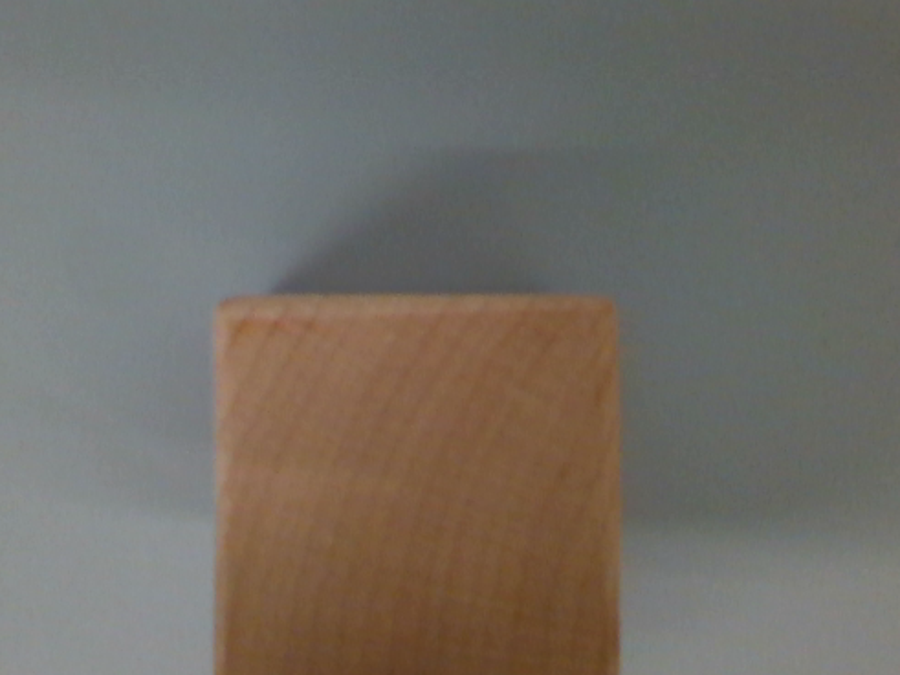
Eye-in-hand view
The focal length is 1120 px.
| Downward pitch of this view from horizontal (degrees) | 85 |
